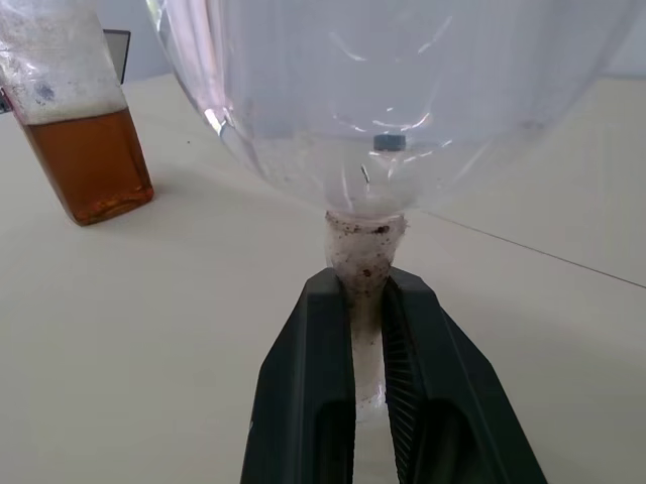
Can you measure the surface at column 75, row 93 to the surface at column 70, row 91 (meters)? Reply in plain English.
0.003 meters or so.
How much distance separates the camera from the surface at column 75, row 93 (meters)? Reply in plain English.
Depth: 0.219 meters.
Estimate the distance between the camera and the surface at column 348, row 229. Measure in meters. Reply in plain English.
It's roughly 0.079 meters from the lens.
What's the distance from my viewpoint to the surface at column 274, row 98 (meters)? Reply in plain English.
It's 0.075 meters away.
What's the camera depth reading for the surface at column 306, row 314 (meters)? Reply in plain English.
The surface at column 306, row 314 sits about 0.073 meters away.
